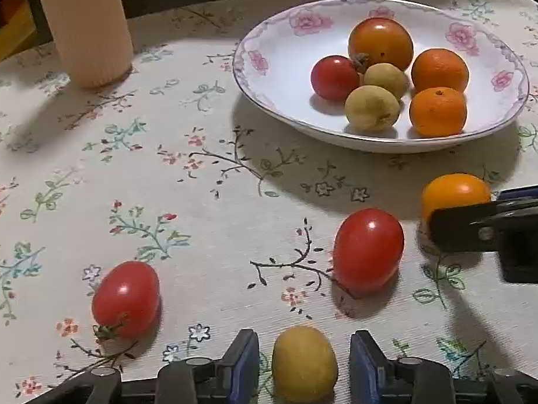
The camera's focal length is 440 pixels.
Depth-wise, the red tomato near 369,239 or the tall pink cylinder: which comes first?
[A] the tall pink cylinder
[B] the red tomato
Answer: [B]
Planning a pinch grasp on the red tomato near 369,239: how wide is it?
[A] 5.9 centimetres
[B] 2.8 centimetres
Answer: [B]
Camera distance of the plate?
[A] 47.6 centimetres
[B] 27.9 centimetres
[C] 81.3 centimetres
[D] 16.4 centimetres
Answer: [B]
